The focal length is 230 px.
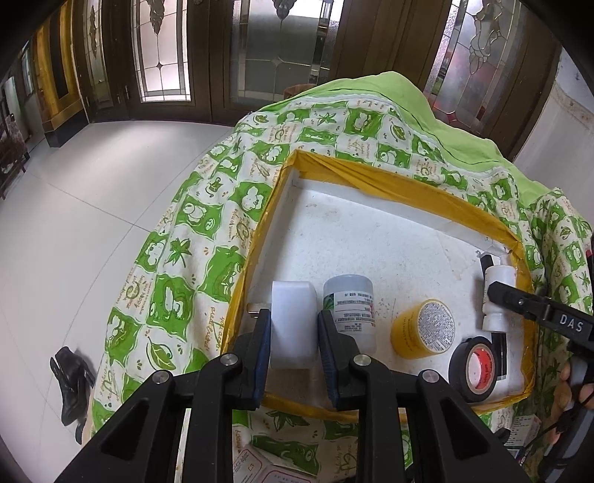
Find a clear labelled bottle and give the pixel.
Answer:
(349,308)

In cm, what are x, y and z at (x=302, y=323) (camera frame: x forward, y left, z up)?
(11.0, -0.4, -3.3)

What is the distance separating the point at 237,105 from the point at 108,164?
81.9cm

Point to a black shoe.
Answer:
(66, 385)

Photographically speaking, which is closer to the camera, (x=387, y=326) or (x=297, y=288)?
(x=297, y=288)

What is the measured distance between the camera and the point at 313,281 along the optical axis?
16.9 cm

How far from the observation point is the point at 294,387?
0.13 m

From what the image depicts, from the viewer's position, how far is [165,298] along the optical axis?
0.441 ft

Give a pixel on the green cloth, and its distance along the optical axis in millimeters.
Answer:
(208,238), 167 millimeters

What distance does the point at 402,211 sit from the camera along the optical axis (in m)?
0.21

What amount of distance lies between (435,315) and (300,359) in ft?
0.32

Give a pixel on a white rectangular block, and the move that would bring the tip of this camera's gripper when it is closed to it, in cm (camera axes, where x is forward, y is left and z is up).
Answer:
(293,323), offset (-2.1, 0.0, 0.1)

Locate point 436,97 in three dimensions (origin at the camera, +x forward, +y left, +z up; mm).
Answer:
(669, -626, 699)

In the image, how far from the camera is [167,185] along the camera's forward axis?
0.84 m

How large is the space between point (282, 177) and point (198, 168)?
12.0 centimetres

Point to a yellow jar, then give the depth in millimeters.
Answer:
(423, 329), 127 millimeters

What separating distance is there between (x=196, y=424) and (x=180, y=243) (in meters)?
0.13

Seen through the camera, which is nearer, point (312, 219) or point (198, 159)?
point (312, 219)

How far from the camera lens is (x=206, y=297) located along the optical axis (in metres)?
0.14

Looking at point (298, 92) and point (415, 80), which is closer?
point (298, 92)

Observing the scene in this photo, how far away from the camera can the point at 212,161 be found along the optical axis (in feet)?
0.77

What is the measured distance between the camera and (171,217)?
0.625 ft
